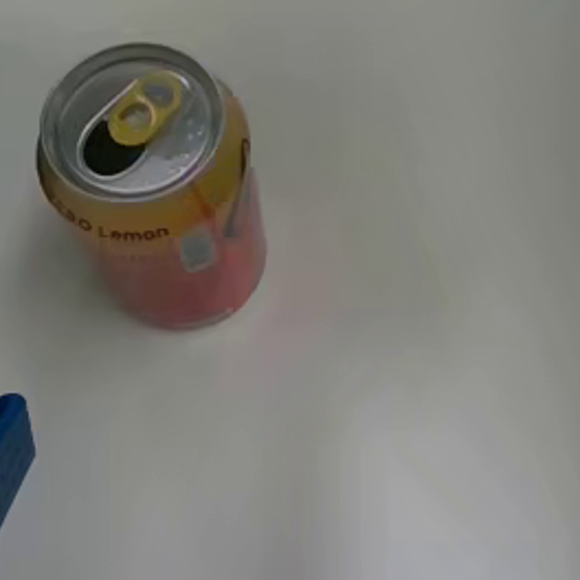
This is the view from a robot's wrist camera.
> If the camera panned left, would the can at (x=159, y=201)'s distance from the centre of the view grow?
no
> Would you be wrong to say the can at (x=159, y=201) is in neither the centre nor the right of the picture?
no
